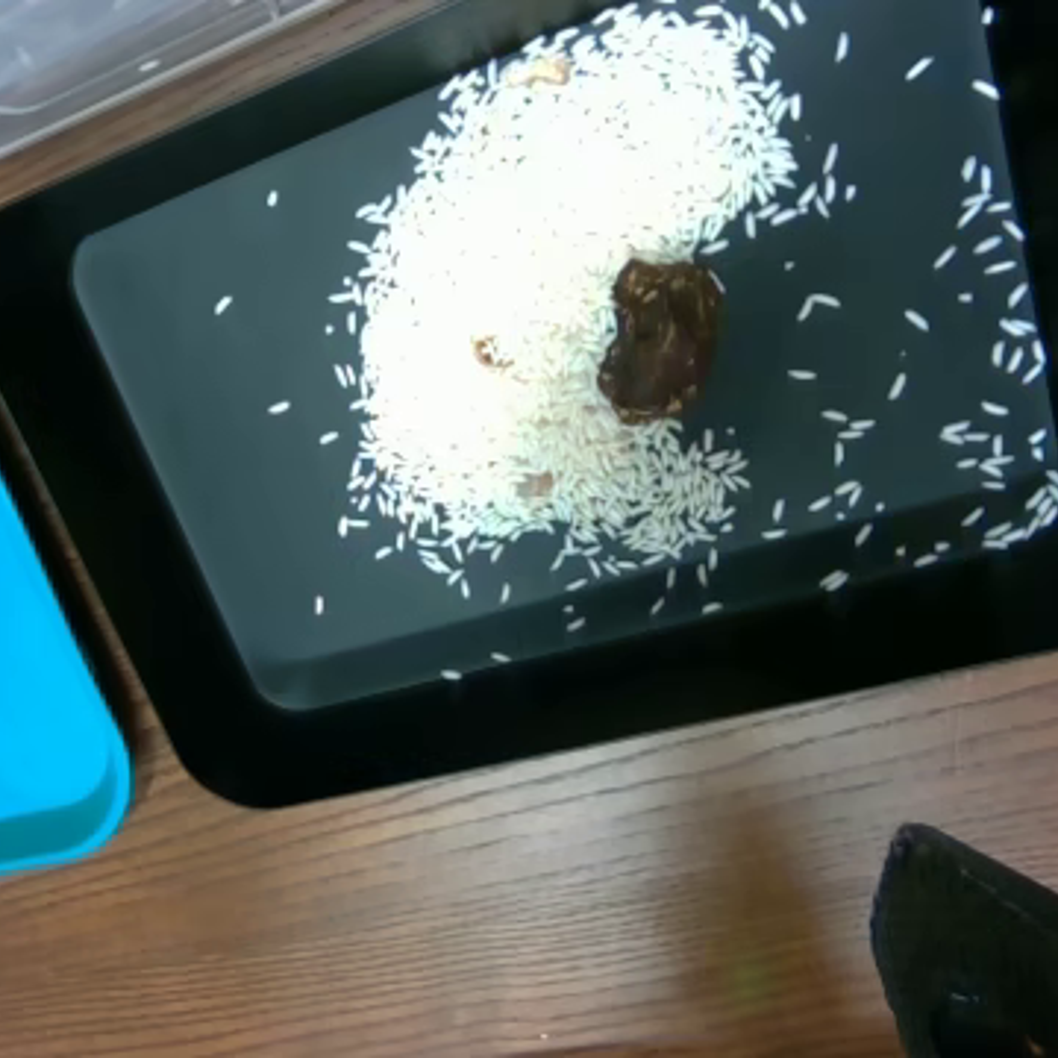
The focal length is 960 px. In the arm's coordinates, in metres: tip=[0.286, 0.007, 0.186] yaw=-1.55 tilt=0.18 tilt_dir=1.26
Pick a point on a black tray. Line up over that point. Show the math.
Black tray: pixel (283, 745)
Spot straight below the gripper: (532, 408)
Gap right in the picture: about -0.077 m
Gap up in the picture: about -0.117 m
Picture right, in the arm's axes = (cos(yaw), sin(yaw)) = (cos(-1.55), sin(-1.55)) = (0.021, -1.000)
Picture up, in the arm's axes = (-sin(yaw), cos(yaw)) = (1.000, 0.021)
Move = gap right * picture right + gap up * picture up = -0.077 * (0.021, -1.000) + (-0.117) * (1.000, 0.021) = (-0.119, 0.075) m
Goal = tip + move = (0.286, 0.007) + (-0.119, 0.075) = (0.167, 0.082) m
Length of the move = sqrt((-0.119)^2 + 0.075^2) = 0.141 m
Lined up before the move (within 0.02 m)? 0.141 >= 0.02, so no
